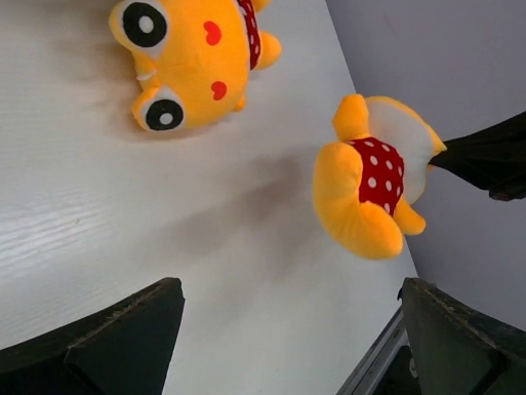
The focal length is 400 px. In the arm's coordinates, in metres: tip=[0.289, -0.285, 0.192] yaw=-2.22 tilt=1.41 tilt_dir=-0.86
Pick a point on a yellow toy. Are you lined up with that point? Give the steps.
Yellow toy: at (369, 173)
Where the gripper would land if lowered vertically: (74, 339)
Error right in the image ≈ 0.124 m
Error up in the image ≈ 0.126 m
Image right, in the arm's axes = (cos(yaw), sin(yaw)) = (cos(-2.22), sin(-2.22)) = (-0.605, -0.797)
Image up, in the arm's axes = (-sin(yaw), cos(yaw)) = (0.797, -0.605)
Move = error right · image right + error up · image up = 0.124 · (-0.605, -0.797) + 0.126 · (0.797, -0.605) = (0.025, -0.175) m
New position = tip + move = (0.289, -0.285) + (0.025, -0.175) = (0.314, -0.460) m
Length of the move = √(0.025² + (-0.175)²) = 0.177 m
Lined up (within 0.02 m)? 0.177 ≥ 0.02, so no
